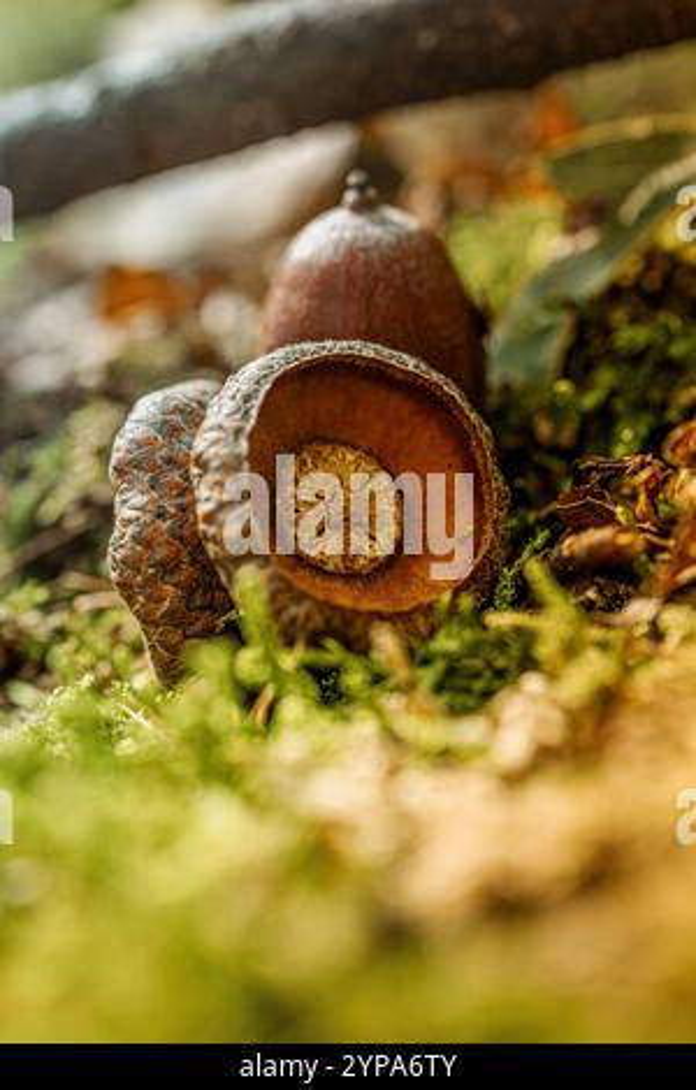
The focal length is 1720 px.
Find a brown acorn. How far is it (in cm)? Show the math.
Position in the image: (353, 448)
Edges: (235, 376), (479, 597)
Size in pixels = sqrt((479 - 235)^2 + (597 - 376)^2) = 329 px
Physical size ≈ 1.7 cm
Depth = focal length * physical size / size in pixels = 1720 * 1.7 / 329 = 8.9 cm
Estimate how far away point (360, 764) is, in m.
0.075
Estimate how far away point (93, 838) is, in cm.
7.0
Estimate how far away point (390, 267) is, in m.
0.101
